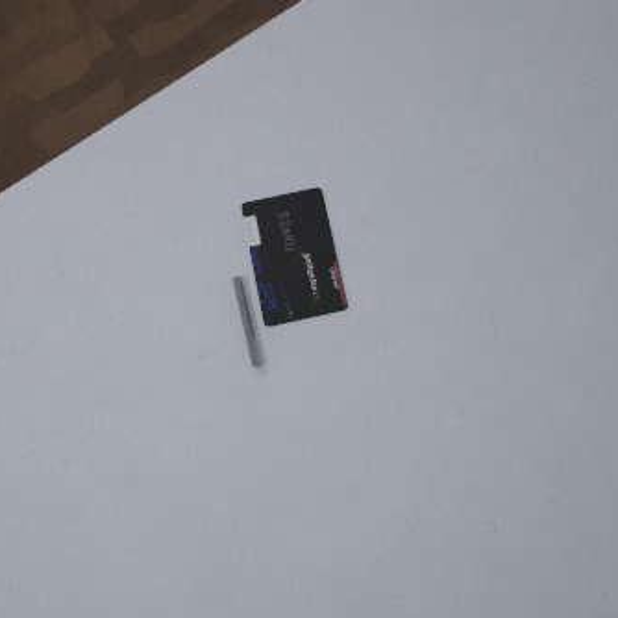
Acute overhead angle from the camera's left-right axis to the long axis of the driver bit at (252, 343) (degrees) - 76 deg
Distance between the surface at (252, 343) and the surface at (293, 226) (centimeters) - 8.2 cm
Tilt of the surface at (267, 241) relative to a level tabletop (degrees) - 0 deg
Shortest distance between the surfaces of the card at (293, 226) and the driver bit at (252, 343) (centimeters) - 0.7 cm
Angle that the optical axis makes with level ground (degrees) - 74 deg
